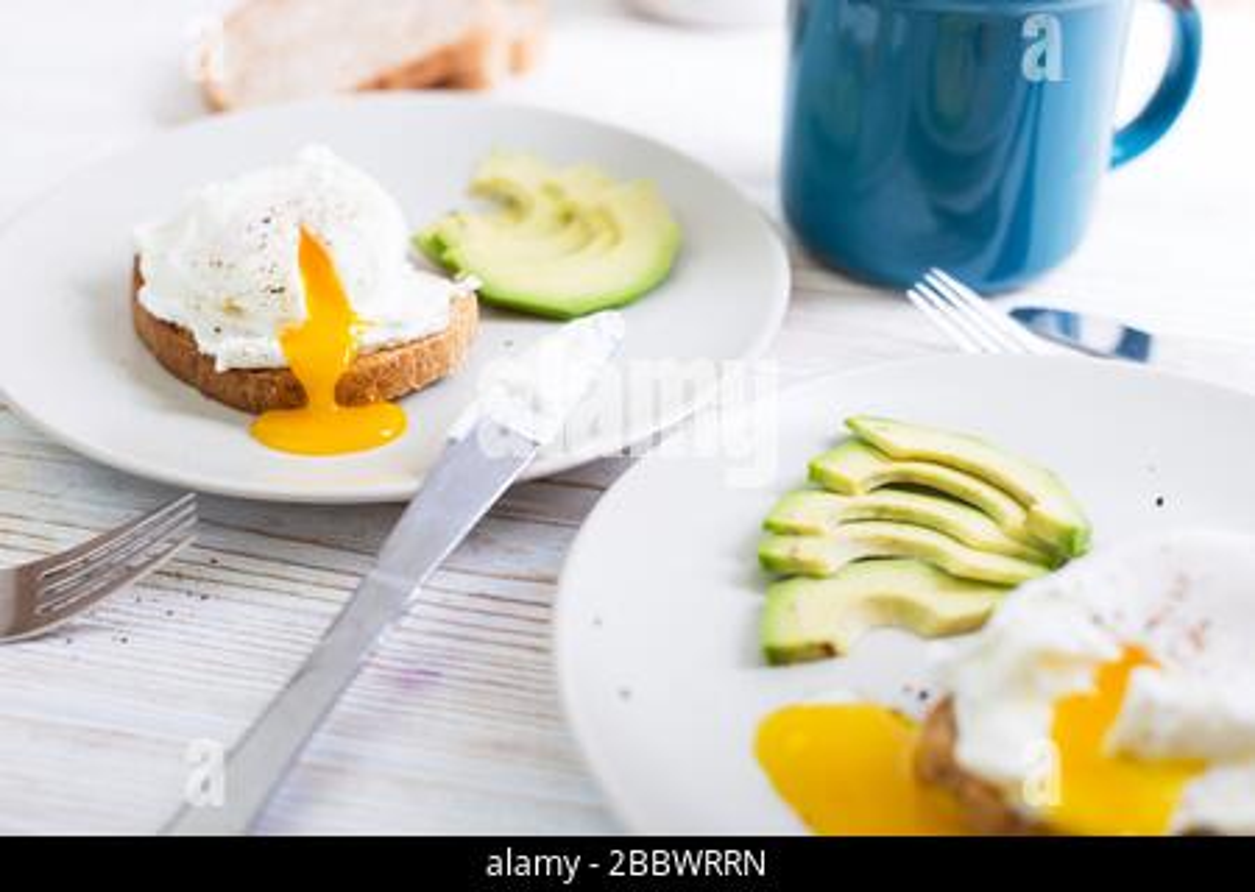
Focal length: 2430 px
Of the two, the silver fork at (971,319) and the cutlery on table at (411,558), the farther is the silver fork.
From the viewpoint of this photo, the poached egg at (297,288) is 25.4 inches away.
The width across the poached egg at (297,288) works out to 3.2 inches.
